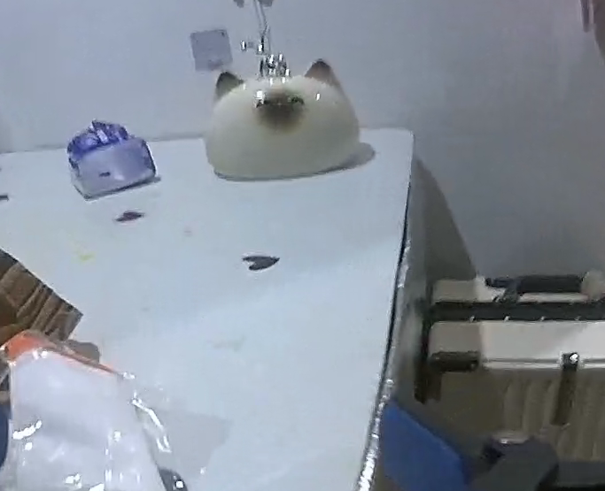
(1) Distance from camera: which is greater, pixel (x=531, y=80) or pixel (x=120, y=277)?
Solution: pixel (x=531, y=80)
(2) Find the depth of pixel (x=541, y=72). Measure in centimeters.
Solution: 82.2 centimetres
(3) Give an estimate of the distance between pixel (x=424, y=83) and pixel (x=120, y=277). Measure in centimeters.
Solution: 51.9 centimetres
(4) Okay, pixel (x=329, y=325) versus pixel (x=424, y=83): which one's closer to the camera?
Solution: pixel (x=329, y=325)
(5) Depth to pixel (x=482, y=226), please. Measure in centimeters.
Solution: 92.3 centimetres
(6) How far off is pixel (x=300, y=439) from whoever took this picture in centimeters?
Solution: 32.7 centimetres
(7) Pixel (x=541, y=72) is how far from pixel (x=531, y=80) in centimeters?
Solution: 1.9 centimetres
